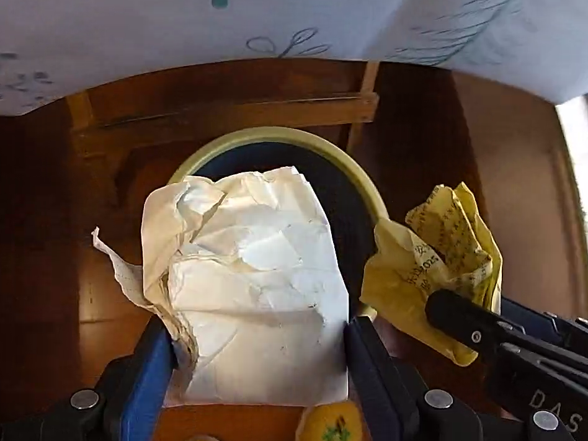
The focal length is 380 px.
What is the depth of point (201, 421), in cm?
62.0
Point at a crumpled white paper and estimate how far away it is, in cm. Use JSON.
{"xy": [253, 285], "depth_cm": 10.7}
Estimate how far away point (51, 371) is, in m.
0.61
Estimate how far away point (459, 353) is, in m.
0.15
